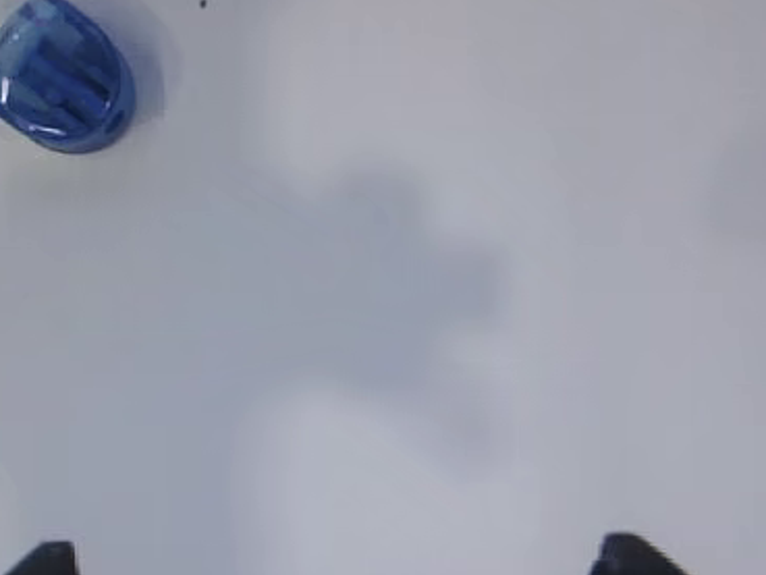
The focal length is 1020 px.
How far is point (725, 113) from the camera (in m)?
0.288
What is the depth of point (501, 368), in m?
0.289
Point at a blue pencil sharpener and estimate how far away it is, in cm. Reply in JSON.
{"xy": [55, 79], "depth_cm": 27.8}
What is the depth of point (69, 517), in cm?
29.2
